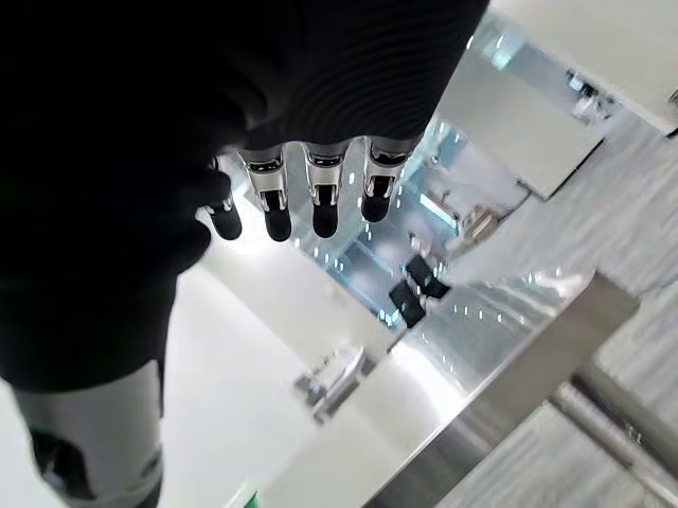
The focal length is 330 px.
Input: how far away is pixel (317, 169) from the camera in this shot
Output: 13.4 cm
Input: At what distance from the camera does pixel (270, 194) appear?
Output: 16.2 cm
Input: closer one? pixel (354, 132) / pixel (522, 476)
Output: Pixel (354, 132)
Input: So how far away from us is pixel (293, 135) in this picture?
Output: 7.9 cm
